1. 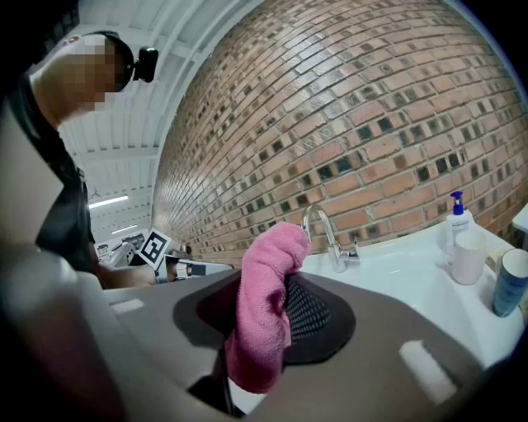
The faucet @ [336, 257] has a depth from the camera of 36.1 centimetres.
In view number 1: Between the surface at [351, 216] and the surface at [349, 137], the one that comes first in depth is the surface at [349, 137].
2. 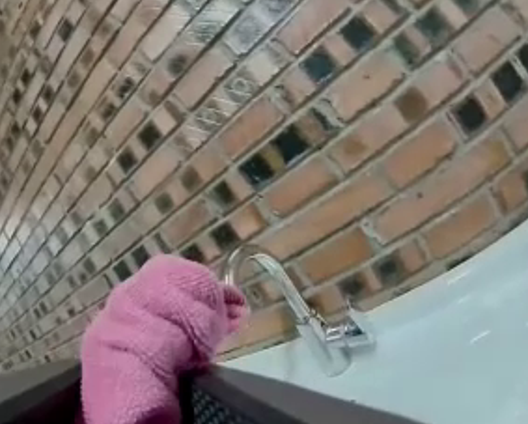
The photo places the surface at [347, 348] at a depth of 45.2 centimetres.
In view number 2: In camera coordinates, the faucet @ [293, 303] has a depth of 43.1 centimetres.
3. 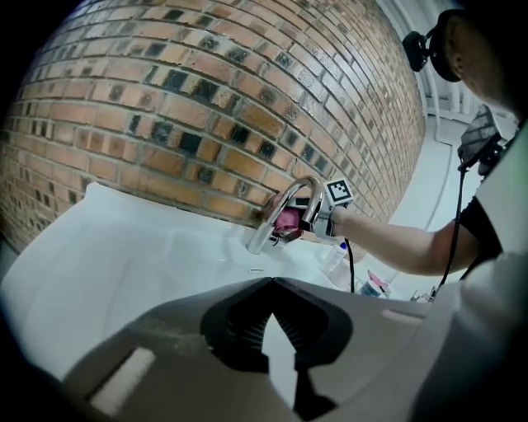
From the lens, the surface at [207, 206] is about 32.2 centimetres away.
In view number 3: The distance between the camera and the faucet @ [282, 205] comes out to 31.1 centimetres.
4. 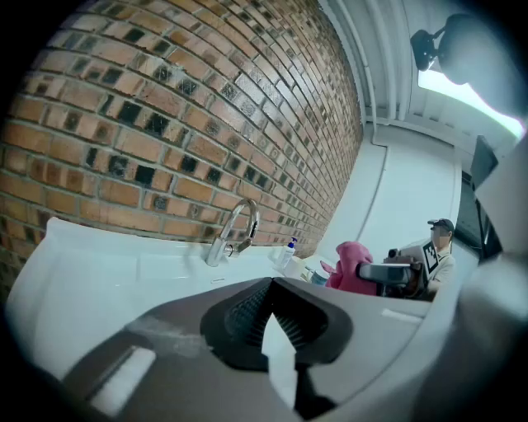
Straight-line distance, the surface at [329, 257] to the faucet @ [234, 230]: 128.2 centimetres.
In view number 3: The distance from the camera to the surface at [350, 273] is 39.1 centimetres.
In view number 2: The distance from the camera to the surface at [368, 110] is 42.5 centimetres.
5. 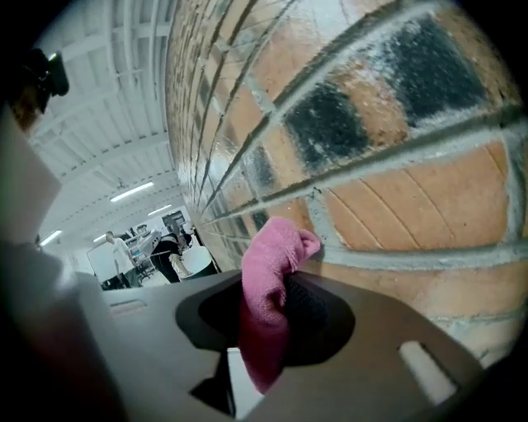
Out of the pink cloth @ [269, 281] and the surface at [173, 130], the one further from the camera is the surface at [173, 130].
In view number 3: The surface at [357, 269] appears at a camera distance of 78.1 centimetres.
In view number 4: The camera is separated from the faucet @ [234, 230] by 51.1 centimetres.
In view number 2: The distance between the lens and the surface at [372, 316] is 47.9 centimetres.
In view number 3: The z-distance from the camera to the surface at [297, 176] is 37.4 centimetres.
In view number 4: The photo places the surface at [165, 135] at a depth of 22.4 centimetres.
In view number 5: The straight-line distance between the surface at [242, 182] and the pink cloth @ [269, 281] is 12.5 centimetres.
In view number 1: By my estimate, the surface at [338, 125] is 33.2 centimetres from the camera.
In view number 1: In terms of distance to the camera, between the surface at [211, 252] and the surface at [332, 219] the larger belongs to the surface at [211, 252].
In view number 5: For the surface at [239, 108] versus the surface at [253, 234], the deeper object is the surface at [253, 234].
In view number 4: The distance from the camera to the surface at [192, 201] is 34.3 centimetres.
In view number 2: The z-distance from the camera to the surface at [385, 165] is 43.7 centimetres.
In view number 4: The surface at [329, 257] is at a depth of 133.3 centimetres.
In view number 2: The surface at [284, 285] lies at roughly 42.6 centimetres from the camera.
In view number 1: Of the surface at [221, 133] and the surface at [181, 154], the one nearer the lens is the surface at [221, 133].
